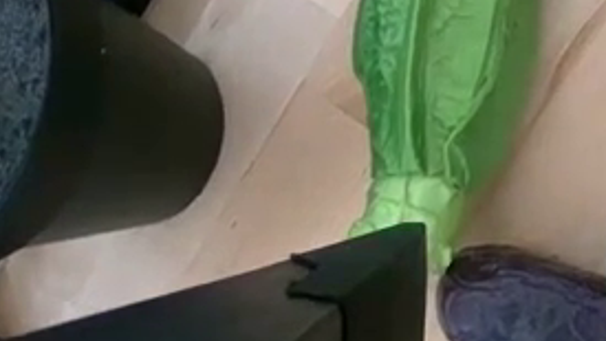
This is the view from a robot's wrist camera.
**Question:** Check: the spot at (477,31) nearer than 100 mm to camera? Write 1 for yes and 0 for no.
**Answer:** 0

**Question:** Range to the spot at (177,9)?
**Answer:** 358 mm.

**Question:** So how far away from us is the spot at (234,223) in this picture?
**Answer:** 317 mm.

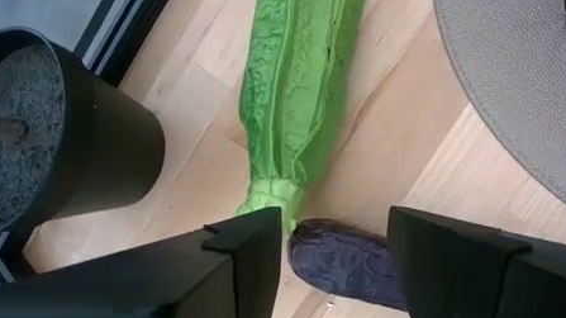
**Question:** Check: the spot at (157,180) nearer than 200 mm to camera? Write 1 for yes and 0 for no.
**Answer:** 0

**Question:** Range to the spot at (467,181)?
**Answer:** 223 mm.

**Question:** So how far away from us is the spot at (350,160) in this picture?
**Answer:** 254 mm.

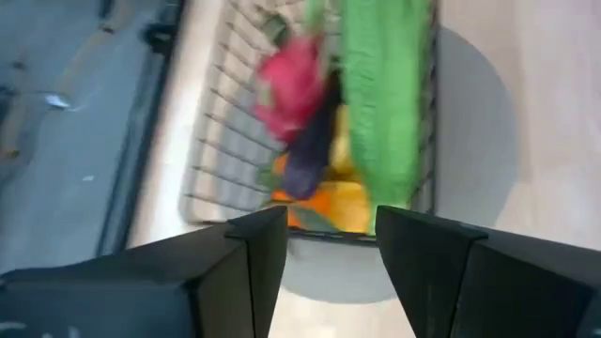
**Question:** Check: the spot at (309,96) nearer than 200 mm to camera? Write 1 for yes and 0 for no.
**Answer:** 0

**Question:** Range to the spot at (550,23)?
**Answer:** 349 mm.

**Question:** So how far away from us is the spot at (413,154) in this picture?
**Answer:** 232 mm.

